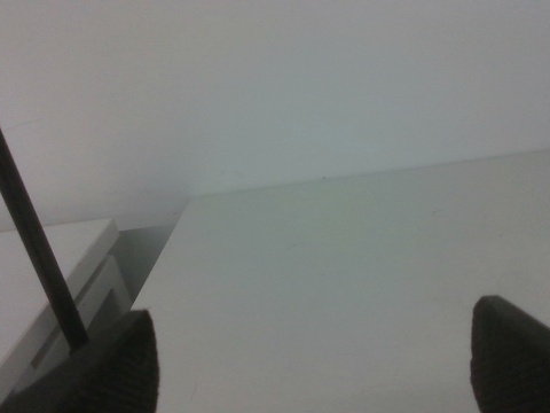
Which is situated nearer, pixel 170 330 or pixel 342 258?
pixel 170 330

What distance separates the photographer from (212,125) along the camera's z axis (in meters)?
0.633

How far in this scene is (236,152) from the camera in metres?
0.645

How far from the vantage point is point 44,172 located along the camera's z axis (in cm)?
68.5

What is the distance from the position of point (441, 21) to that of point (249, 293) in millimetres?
355

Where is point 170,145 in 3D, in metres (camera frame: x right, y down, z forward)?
(-0.129, -0.076, 0.650)

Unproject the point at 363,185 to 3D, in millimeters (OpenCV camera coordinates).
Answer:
(108, -26, 623)

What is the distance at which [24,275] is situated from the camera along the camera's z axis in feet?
1.849

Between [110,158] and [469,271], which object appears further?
[110,158]

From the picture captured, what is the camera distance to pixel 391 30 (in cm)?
56.1

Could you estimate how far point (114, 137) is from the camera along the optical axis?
0.653m

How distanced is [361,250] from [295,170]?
0.196m

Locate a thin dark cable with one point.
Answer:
(5, 182)

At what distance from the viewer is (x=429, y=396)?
310mm

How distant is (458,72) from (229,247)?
320mm

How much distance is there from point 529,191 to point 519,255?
127 mm

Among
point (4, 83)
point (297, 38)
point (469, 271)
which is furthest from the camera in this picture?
point (4, 83)

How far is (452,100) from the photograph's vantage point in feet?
1.933
